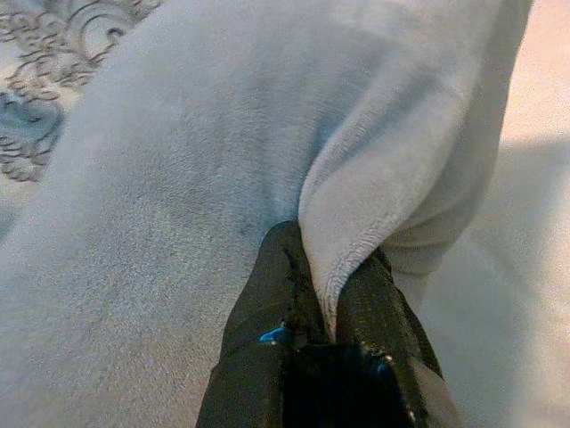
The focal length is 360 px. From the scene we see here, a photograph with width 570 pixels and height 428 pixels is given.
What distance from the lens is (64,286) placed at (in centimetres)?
8.9

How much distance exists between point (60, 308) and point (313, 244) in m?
0.06

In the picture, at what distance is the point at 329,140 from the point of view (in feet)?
0.31

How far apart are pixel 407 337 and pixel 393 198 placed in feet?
0.10

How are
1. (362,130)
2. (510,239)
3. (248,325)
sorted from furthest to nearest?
(510,239), (362,130), (248,325)

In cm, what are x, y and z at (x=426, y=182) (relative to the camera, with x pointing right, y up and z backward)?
(3.2, 0.7, -8.3)

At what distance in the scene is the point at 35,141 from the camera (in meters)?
0.31

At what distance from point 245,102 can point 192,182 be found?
27 millimetres

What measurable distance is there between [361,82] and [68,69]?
1.138 ft

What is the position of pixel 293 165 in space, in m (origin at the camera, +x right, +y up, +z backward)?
(0.002, 0.013, -0.098)

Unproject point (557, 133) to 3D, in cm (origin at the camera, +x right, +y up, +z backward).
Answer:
(24.6, 7.1, -32.4)

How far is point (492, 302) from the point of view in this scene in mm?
268

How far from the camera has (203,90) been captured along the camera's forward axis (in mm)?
104

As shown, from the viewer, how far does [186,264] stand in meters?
0.09

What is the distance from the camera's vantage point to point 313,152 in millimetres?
97

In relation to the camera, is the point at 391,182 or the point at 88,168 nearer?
the point at 391,182

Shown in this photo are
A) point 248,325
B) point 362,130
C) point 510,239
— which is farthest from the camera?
point 510,239

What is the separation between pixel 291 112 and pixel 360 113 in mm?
19

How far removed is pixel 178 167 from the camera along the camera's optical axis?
99 mm

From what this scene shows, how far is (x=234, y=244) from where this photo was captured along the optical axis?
0.313 ft

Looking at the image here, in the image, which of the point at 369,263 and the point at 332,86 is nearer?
the point at 369,263
